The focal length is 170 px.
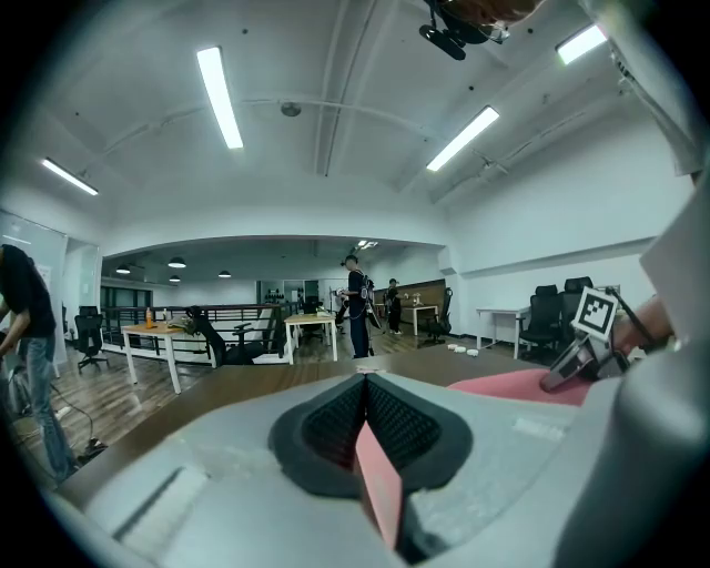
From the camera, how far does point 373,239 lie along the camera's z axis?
9.624 ft

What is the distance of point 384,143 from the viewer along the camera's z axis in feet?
6.80

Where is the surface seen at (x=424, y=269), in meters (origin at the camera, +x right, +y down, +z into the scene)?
(1.818, -0.481, 4.366)

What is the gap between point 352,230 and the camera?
2.78m

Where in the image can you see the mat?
[509,384]

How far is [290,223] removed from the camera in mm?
2510

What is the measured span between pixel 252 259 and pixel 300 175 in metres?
2.87

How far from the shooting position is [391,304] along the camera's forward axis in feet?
14.30

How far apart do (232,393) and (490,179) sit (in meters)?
3.85

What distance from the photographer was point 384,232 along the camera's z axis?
293.1 centimetres

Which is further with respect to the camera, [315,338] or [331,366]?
[315,338]

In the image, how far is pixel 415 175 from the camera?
2.49 meters

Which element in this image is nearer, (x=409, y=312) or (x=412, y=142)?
(x=412, y=142)

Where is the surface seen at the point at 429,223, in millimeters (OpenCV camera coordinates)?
(1501, -1316, 3198)

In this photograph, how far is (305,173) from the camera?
2581mm

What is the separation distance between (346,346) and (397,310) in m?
1.76

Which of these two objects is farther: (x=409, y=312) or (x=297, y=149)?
(x=409, y=312)

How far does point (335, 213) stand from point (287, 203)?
82.6cm
